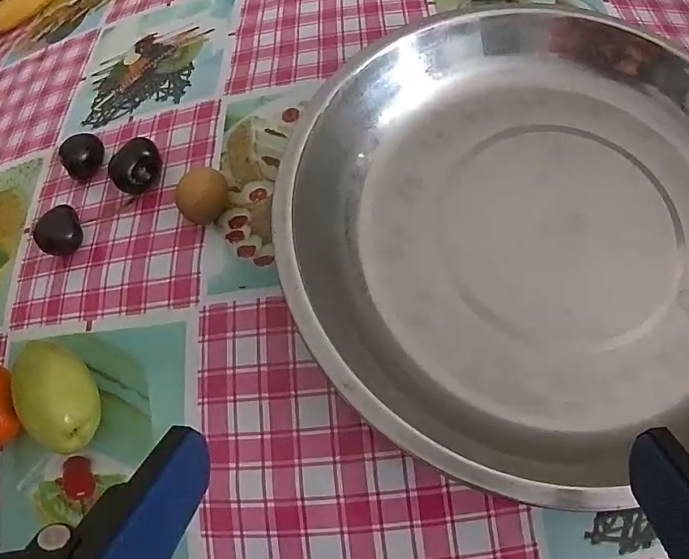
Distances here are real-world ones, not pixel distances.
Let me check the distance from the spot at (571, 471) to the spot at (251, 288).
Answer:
14.2 cm
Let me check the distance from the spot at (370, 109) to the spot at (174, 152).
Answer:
10.8 cm
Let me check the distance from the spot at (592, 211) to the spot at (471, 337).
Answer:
8.1 cm
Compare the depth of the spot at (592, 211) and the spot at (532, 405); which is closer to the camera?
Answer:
the spot at (532, 405)
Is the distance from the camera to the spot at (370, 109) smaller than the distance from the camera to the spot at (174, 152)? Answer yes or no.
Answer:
yes
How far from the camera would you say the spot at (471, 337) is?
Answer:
18.2 cm
